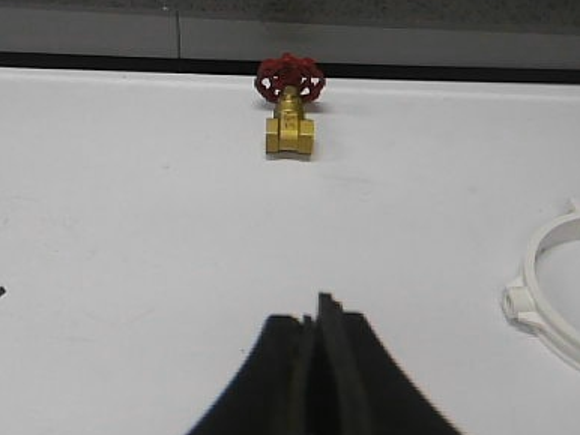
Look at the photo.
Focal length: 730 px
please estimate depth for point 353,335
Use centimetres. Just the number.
11.4
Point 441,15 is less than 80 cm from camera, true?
Yes.
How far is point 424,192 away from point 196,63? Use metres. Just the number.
0.220
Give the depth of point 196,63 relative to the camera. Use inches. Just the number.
23.4
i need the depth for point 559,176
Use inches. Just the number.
20.6
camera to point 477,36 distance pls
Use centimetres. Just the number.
57.8
